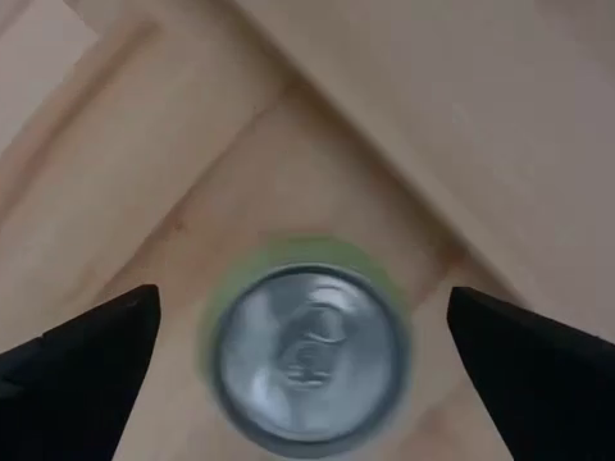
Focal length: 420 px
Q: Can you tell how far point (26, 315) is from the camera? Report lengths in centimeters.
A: 21.1 cm.
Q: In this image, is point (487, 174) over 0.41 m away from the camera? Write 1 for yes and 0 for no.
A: 0
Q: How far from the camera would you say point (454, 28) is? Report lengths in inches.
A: Its depth is about 7.4 in.
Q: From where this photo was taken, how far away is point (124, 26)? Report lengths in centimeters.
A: 21.0 cm or so.
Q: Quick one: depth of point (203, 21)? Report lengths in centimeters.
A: I'd estimate 21.4 cm.
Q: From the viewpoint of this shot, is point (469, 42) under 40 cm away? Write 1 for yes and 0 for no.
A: 1
